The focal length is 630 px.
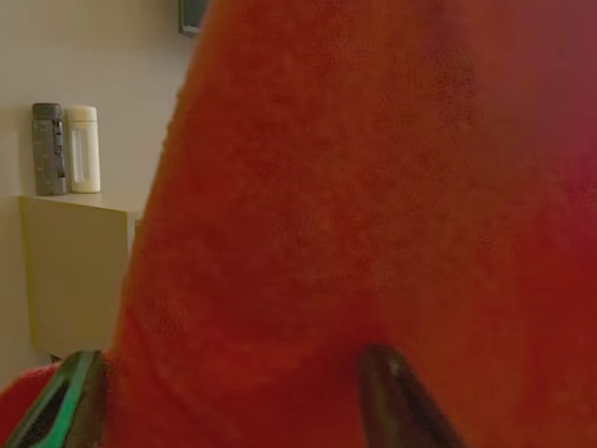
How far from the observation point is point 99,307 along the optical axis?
47.82 inches

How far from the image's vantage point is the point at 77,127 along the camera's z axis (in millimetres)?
1374

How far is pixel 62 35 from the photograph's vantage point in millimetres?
1391

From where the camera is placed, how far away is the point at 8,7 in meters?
1.29

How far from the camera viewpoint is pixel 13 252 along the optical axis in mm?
1347
